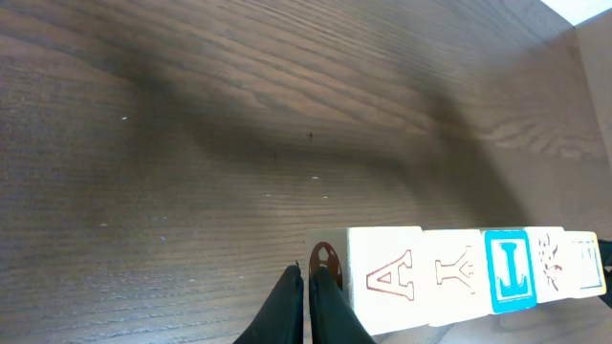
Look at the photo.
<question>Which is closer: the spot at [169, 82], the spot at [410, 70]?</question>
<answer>spot at [169, 82]</answer>
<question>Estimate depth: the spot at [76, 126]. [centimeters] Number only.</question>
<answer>17.2</answer>
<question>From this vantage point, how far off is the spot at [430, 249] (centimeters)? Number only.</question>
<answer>10.7</answer>
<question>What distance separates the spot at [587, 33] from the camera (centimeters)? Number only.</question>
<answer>73.6</answer>
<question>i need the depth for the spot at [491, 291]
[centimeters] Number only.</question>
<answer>11.8</answer>
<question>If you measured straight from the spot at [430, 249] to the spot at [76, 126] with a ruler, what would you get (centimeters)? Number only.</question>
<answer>19.2</answer>
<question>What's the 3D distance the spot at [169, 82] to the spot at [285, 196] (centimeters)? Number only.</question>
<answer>11.2</answer>
